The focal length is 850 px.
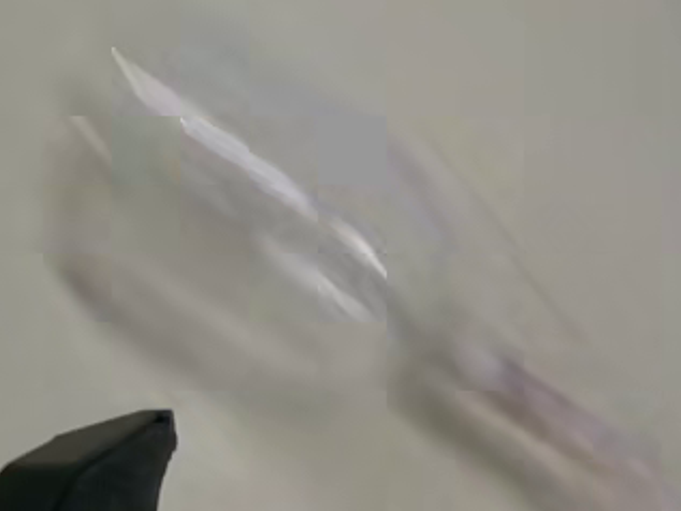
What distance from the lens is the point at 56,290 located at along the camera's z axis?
23.1 cm

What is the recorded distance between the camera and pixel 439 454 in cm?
26.1

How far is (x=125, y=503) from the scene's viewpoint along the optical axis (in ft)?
0.276

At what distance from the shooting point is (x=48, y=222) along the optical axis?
0.793ft

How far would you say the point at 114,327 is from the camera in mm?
233

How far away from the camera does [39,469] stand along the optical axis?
7.5cm

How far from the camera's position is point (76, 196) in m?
0.250

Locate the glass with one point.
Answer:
(271,250)

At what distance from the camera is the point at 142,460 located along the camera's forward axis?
3.53 inches
